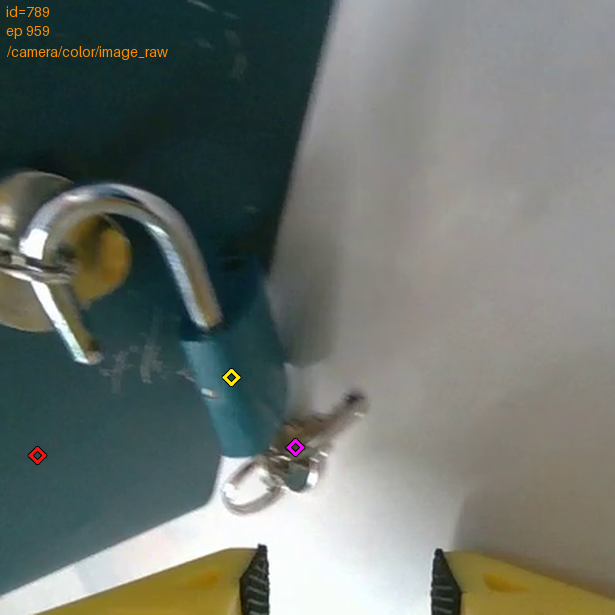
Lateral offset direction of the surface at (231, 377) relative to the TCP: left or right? left
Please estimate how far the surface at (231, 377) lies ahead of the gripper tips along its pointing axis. about 0.5 in
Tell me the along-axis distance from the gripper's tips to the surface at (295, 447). about 0.9 in
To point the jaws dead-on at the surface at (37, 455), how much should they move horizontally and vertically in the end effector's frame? left 2.0 in and up 0.6 in
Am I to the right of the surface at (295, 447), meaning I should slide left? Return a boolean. true
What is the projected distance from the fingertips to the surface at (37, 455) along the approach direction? about 0.5 in
